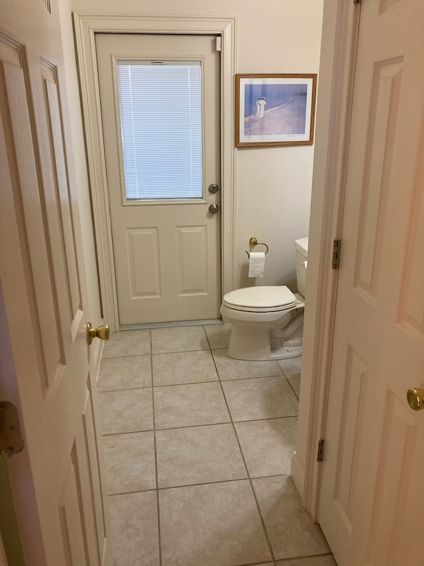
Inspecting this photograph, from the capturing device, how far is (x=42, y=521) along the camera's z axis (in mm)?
722

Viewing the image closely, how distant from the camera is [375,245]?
45.5 inches

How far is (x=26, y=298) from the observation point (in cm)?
70

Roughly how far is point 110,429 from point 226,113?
212cm

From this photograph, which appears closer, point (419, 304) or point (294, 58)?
point (419, 304)

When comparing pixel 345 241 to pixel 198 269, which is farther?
pixel 198 269

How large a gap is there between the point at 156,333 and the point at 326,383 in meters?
1.98

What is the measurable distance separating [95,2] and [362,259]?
8.12 ft

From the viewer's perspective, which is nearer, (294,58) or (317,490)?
(317,490)

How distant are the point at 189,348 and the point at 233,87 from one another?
180cm

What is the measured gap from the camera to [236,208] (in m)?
3.18

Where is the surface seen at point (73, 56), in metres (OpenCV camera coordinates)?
(-0.85, -1.39, 2.68)

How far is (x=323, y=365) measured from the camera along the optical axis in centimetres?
154

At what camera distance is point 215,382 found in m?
2.66

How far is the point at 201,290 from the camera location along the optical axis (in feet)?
11.3

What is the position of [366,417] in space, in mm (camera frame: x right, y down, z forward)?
(440, 381, 1243)

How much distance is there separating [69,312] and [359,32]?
1.06 m

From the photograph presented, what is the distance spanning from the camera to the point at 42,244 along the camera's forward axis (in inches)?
32.4

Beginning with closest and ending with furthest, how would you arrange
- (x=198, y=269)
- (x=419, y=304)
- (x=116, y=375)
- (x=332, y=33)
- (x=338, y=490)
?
(x=419, y=304)
(x=332, y=33)
(x=338, y=490)
(x=116, y=375)
(x=198, y=269)

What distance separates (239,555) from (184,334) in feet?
6.04

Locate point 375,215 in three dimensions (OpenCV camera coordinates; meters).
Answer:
(0.43, -0.18, 1.14)

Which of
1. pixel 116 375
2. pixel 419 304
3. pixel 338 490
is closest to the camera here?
pixel 419 304

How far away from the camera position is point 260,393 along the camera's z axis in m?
2.54
